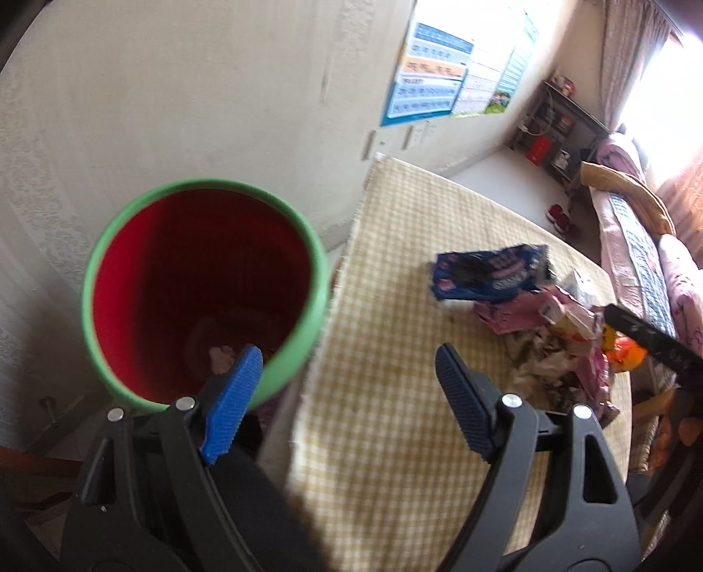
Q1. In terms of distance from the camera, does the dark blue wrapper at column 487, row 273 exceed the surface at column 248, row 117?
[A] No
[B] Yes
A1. A

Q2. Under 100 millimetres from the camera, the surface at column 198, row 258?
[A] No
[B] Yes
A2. A

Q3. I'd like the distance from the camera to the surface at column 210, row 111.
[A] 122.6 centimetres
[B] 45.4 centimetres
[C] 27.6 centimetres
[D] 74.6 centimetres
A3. C

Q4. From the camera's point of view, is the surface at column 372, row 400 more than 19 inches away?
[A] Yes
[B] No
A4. B

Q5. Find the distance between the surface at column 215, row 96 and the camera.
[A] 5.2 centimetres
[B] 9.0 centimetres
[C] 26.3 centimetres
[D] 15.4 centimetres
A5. C

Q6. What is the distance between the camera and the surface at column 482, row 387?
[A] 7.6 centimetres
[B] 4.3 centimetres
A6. A

